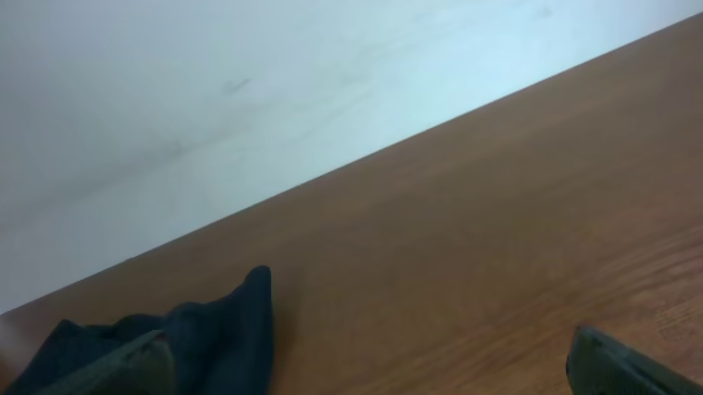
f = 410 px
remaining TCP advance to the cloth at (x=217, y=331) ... 19.0 centimeters.
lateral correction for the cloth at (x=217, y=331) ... Left.
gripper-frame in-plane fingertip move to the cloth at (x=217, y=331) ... Left by 13.2 centimeters, then down by 17.3 centimeters.
